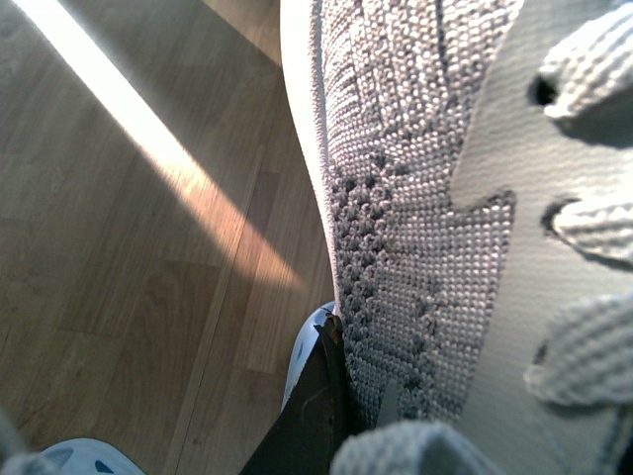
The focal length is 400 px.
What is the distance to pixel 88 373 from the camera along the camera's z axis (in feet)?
1.728

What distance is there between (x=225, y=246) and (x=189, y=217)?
77mm

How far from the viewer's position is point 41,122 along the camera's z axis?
0.699 metres

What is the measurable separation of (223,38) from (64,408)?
0.667 metres

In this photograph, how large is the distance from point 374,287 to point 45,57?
953 millimetres

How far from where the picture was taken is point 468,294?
2.52 inches

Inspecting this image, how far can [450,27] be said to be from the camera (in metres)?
0.063

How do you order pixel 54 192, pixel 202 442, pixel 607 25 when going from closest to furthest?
pixel 607 25 → pixel 202 442 → pixel 54 192

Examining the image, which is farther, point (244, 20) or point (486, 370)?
point (244, 20)

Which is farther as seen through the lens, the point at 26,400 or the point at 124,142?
the point at 124,142

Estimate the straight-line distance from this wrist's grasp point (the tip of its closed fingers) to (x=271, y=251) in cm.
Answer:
47.8

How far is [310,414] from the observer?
0.215 feet

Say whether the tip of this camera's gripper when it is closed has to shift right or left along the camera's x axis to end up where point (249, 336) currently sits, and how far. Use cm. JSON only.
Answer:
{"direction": "left", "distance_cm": 9.8}

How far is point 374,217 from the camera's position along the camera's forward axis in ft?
0.245

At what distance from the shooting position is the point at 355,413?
0.242ft

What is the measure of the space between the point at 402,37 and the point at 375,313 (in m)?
0.050

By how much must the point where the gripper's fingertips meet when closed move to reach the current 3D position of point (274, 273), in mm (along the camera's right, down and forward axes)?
(-68, 22, 460)

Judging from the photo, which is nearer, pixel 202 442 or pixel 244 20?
pixel 202 442

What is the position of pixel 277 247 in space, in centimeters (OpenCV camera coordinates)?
(-5.6, 0.7, 57.5)

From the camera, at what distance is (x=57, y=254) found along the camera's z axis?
1.958 ft

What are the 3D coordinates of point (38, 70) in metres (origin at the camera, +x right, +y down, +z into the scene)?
(-0.536, -0.332, 0.753)

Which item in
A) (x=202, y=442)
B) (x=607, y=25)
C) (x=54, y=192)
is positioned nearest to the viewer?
(x=607, y=25)

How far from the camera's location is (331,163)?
86 millimetres

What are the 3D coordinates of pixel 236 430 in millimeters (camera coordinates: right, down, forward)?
(-99, 234, 490)

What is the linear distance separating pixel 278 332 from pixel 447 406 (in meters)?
0.481

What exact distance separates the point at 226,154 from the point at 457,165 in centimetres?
61.0

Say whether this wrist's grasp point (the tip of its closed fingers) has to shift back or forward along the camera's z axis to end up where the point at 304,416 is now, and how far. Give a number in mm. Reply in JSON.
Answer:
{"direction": "back", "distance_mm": 36}
